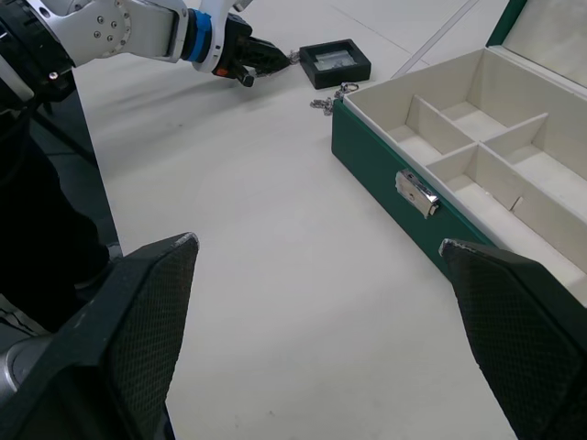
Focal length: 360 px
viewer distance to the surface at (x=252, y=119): 0.371 m.
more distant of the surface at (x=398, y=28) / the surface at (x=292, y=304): The surface at (x=398, y=28).
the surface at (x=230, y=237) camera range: 0.275 m.
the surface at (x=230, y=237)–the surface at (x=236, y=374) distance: 0.101 m.
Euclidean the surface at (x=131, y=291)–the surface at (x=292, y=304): 0.181 m.
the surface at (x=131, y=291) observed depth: 0.065 m.
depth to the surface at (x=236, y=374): 0.212 m.
